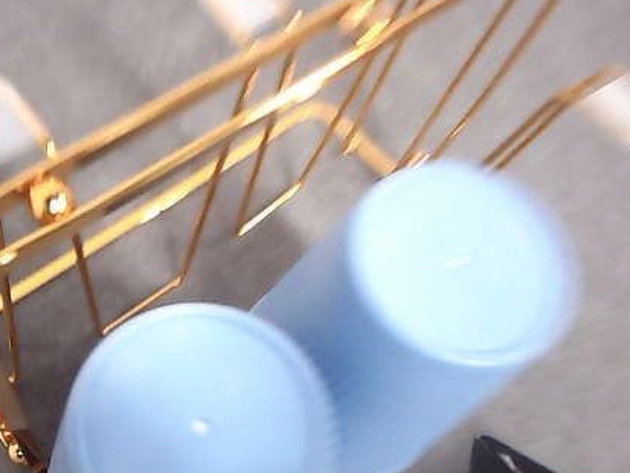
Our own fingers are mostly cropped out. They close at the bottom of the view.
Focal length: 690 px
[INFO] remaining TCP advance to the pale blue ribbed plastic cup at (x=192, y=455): 1.8 cm
